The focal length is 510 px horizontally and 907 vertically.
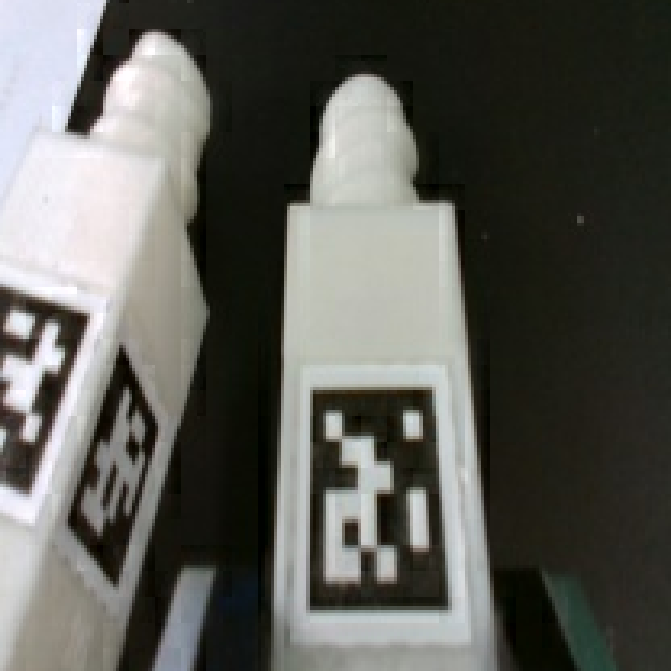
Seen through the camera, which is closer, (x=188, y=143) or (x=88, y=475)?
(x=88, y=475)

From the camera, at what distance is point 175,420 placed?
0.110m

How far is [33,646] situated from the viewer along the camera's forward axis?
72 millimetres

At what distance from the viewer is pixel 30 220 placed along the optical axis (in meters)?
0.096

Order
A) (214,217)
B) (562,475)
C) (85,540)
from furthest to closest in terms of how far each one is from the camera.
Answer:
(214,217) → (562,475) → (85,540)

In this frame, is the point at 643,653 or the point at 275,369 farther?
the point at 275,369

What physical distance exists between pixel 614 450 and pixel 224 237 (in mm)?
95

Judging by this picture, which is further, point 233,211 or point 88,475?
point 233,211

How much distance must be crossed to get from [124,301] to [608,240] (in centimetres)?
11.0

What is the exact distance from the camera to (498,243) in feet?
0.414

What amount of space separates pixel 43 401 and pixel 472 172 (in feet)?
0.336

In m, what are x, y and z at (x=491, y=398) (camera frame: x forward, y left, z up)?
(0.113, -0.035, -0.008)

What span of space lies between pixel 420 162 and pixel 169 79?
6.4 centimetres

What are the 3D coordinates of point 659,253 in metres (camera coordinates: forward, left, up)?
(0.123, -0.078, 0.011)

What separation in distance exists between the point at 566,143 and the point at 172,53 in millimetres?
101

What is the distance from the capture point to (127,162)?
99 mm

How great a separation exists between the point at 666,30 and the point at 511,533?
0.106 metres

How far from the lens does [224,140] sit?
143mm

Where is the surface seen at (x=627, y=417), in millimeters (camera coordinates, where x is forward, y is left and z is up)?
(109, -63, -10)

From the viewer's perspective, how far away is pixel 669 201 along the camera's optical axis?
0.128 meters

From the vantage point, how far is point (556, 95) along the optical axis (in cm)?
14.2

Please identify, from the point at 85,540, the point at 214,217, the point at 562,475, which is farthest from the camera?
the point at 214,217

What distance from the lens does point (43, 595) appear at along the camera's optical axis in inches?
2.88
